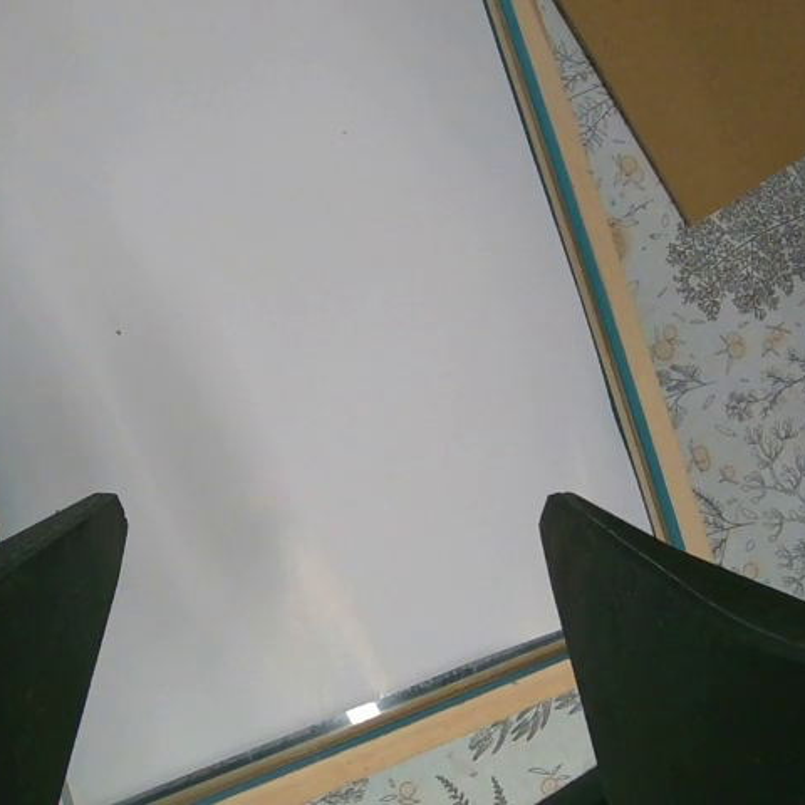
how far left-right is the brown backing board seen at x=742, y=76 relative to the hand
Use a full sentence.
The sideways correction needed to align the end effector with the brown backing board seen at x=742, y=76 is 23.8 cm right.
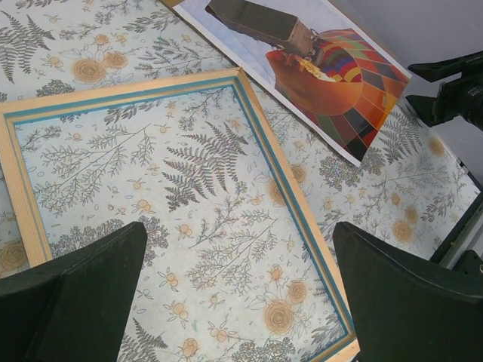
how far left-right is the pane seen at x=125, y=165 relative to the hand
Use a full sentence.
The sideways correction needed to align the end effector with the pane seen at x=125, y=165 is 15.0 cm left.
